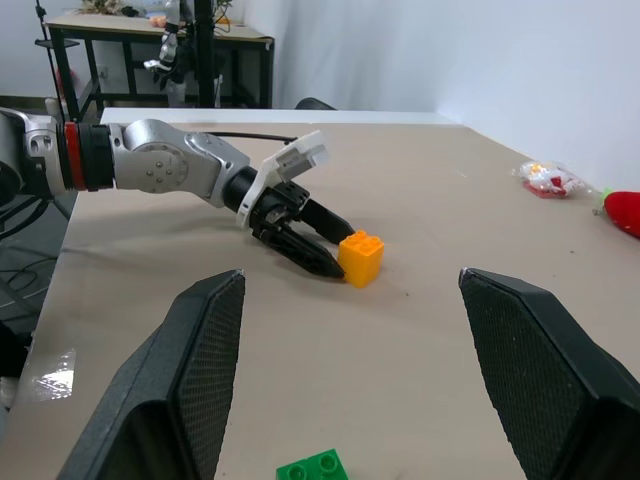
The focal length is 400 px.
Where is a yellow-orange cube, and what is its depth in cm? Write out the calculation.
Position in the image: (361, 250)
Edge pixels: (353, 284), (365, 232)
Size in the image = √((365 - 353)² + (284 - 232)²) = 53 px
Actual size ≈ 4.9 cm
Depth = focal length · actual size / size in the image = 400 · 4.9 / 53 = 37.0 cm
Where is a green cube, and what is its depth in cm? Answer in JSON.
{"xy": [323, 465], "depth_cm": 18.6}
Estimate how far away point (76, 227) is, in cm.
39.0
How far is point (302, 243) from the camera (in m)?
0.36
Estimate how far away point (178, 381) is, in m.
0.06
